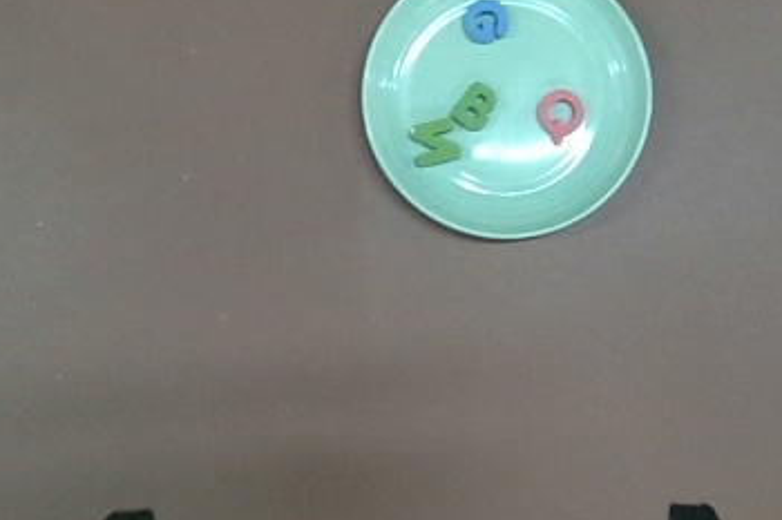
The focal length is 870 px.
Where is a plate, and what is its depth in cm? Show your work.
Location: (506, 90)
Endpoints: (363, 95), (651, 95)
Size in the image = 651 - 363 = 288 px
Real size ≈ 19.8 cm
Distance from the camera = focal length · real size / size in the image = 870 · 19.8 / 288 = 59.8 cm
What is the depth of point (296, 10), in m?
0.620
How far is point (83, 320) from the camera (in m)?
0.607
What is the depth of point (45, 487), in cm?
60.1
